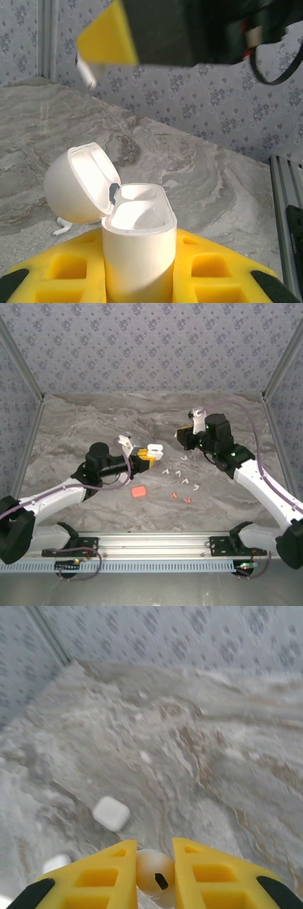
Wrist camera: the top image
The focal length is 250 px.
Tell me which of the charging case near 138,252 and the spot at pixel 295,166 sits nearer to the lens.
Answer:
charging case near 138,252
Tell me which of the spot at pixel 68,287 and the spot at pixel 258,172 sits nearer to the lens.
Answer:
spot at pixel 68,287
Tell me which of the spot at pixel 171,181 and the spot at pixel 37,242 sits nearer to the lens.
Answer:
spot at pixel 37,242
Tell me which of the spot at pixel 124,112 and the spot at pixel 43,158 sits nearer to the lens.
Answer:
spot at pixel 43,158
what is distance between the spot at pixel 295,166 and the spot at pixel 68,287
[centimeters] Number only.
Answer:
73.0
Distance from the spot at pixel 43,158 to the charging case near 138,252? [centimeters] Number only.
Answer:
42.7
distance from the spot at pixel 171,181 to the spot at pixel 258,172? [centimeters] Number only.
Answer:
23.8
